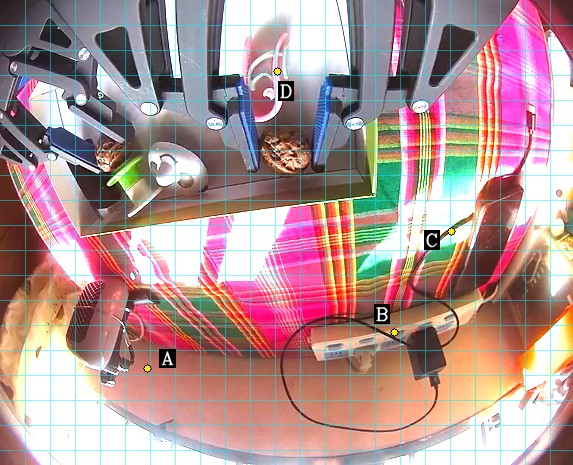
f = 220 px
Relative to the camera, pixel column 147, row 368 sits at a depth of 34.0 cm.
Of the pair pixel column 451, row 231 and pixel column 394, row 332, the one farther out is pixel column 394, row 332.
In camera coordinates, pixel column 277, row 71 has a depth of 8.8 cm.
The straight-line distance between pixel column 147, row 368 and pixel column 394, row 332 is 50.0 cm.
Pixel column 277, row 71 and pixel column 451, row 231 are 19.0 cm apart.
